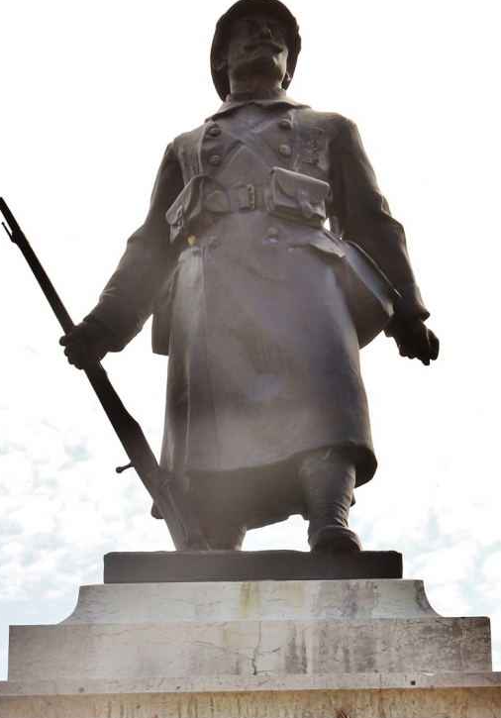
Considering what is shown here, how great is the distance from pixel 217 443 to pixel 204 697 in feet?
4.46

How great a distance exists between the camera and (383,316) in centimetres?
681

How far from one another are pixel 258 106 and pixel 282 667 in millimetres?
2994

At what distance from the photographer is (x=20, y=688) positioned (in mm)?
5390

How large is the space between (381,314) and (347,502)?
1008mm

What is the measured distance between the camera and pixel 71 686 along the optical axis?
5362mm

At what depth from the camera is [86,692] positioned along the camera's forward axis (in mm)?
5353

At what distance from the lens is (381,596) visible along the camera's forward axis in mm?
5747

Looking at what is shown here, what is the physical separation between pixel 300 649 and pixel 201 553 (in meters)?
0.66

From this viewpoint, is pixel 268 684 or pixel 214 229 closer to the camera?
pixel 268 684

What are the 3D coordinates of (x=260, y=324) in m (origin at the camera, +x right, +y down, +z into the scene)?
(0.04, -0.15, 6.53)

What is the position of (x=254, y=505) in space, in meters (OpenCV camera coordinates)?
(0.02, 0.63, 6.50)

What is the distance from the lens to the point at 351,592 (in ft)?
18.9

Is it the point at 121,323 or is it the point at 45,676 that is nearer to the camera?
the point at 45,676

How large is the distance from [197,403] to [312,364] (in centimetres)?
54

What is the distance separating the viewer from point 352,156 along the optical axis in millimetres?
7298

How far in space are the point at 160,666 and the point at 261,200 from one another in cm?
231

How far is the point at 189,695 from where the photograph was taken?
17.6ft

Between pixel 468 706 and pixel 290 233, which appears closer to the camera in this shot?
pixel 468 706

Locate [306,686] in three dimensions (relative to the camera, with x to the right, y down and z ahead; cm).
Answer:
(20, 116, 531)

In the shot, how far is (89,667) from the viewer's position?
5.63 meters
